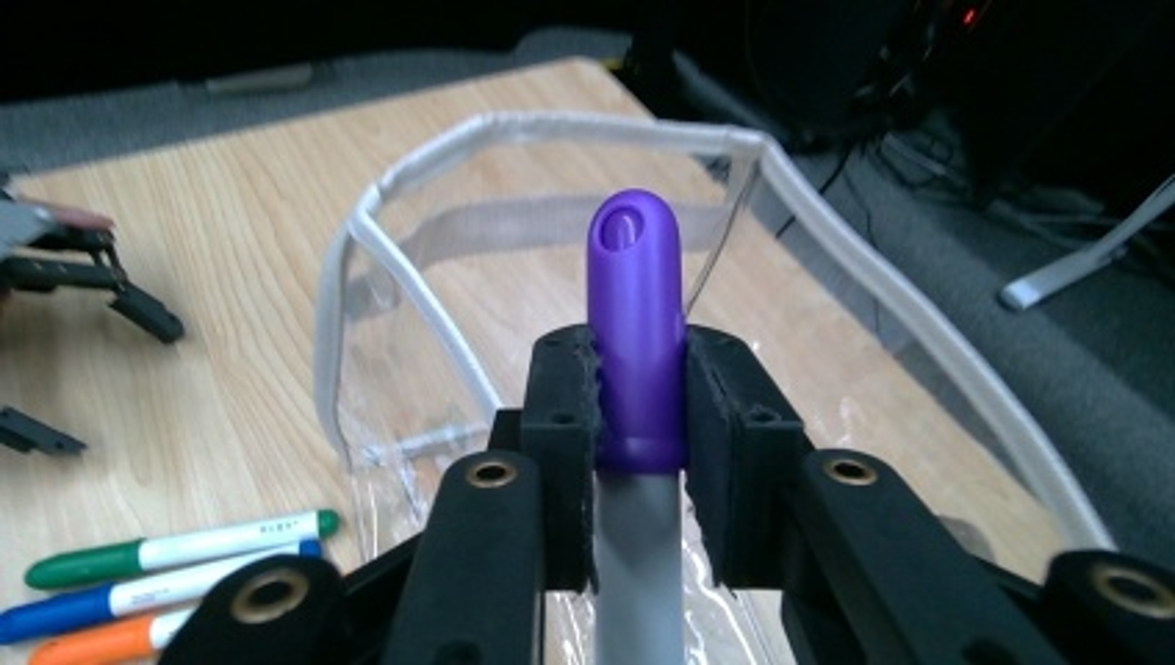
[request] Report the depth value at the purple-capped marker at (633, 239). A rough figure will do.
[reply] 5 inches
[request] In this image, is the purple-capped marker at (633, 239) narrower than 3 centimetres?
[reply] yes
